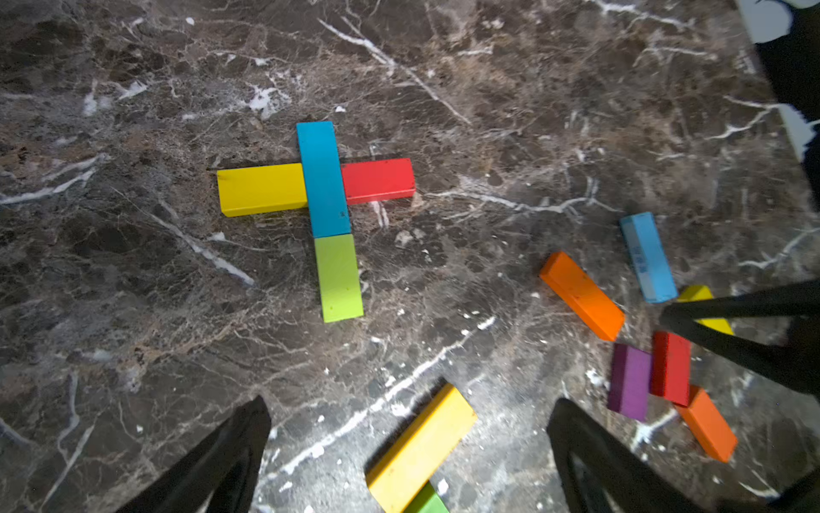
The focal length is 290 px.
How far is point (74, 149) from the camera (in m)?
0.204
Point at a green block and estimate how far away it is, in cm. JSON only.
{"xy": [340, 291], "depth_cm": 21.8}
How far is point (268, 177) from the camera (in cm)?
21.9
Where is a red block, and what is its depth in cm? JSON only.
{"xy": [377, 180], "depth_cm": 24.0}
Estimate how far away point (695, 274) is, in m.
0.329
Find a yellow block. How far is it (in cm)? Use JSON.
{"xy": [425, 444], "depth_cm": 21.3}
